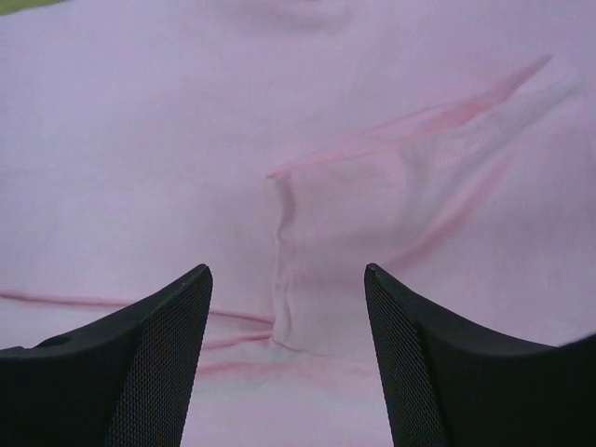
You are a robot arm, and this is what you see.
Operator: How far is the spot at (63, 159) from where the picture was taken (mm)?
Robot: 271 mm
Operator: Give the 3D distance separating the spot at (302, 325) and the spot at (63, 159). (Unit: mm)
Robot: 214 mm
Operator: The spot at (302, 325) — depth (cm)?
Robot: 23.9 cm
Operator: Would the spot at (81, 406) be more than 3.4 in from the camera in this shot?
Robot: no
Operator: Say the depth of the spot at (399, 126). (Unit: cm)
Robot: 21.0 cm
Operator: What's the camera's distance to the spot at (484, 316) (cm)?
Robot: 21.3 cm
